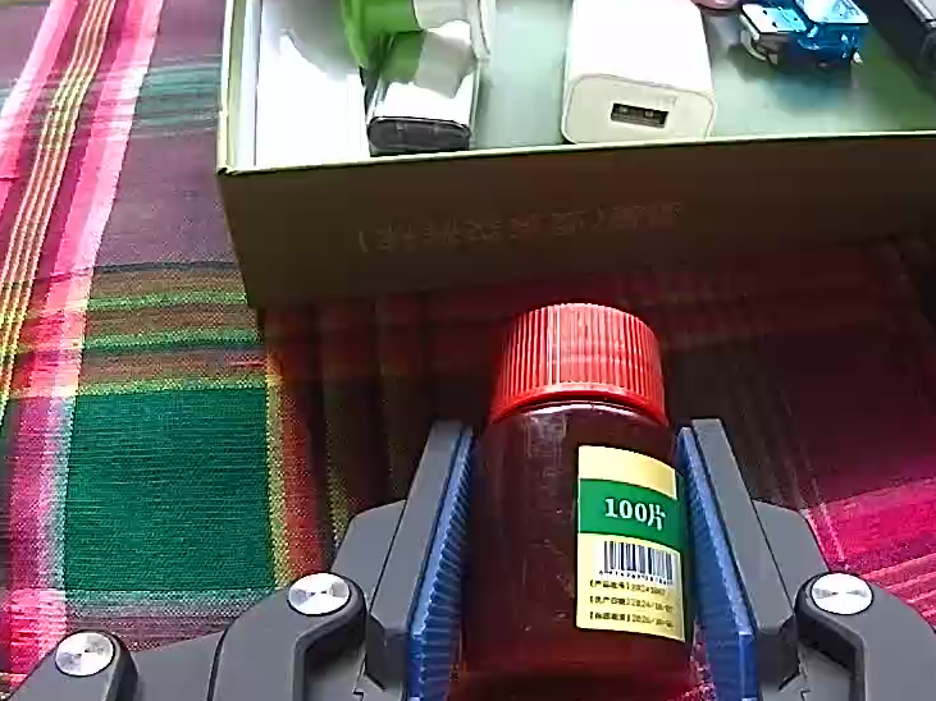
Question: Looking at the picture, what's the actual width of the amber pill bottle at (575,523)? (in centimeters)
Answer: It's about 2.8 centimeters across.

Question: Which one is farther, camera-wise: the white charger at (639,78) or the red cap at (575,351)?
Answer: The white charger.

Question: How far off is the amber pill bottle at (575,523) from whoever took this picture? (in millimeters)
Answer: Around 94 millimeters.

